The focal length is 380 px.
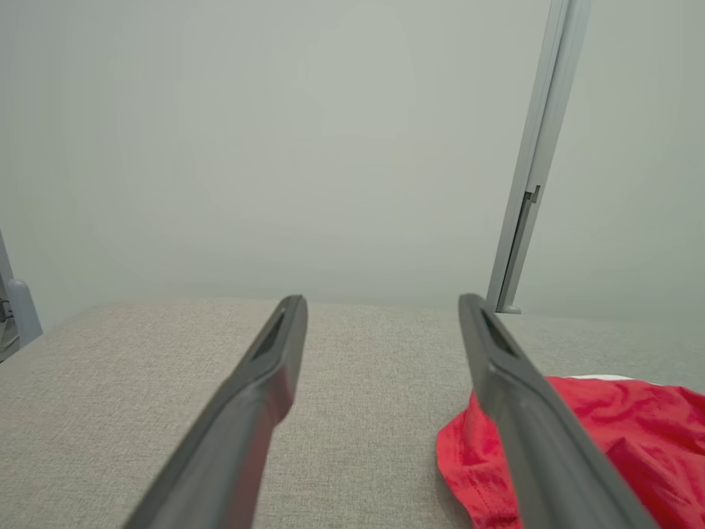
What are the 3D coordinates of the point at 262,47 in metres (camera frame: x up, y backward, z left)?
(0.348, -0.637, 0.141)

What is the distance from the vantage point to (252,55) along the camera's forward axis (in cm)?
64.3

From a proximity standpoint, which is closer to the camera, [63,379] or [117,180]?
[63,379]

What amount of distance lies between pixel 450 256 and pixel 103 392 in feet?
1.988

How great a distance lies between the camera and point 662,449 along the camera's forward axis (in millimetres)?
247

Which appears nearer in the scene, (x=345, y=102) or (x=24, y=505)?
(x=24, y=505)

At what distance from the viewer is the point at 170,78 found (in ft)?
2.163

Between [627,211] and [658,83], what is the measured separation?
0.237 meters

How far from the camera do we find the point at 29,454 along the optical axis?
0.897 feet

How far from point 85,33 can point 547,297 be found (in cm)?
96.6

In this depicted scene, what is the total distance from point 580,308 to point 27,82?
1.122 metres

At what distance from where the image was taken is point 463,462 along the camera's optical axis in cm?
24.1

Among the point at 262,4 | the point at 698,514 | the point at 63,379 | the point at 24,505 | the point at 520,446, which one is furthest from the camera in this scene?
the point at 262,4

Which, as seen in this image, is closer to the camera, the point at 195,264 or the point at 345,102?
the point at 345,102

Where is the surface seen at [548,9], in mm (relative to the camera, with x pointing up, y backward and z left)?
(419, -599, -321)

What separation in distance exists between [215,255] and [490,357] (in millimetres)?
762

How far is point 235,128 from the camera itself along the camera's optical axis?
687 mm

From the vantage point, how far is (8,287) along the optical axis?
32.14 inches

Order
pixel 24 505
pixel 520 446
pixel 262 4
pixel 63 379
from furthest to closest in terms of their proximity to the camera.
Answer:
pixel 262 4
pixel 63 379
pixel 24 505
pixel 520 446

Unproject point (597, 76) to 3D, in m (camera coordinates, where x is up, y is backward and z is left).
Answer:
(0.335, -0.638, -0.435)

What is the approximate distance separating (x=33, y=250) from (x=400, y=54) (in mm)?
777

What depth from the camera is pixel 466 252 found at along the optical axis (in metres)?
0.760

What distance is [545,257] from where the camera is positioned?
2.521ft
